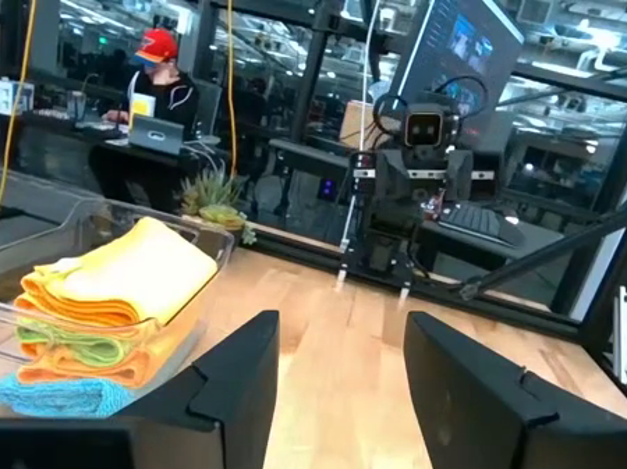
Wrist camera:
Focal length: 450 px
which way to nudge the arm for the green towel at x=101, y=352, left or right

left

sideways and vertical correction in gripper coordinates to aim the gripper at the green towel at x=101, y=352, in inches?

6.2 left, then 4.8 down

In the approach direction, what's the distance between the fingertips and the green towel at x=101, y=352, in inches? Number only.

7.3

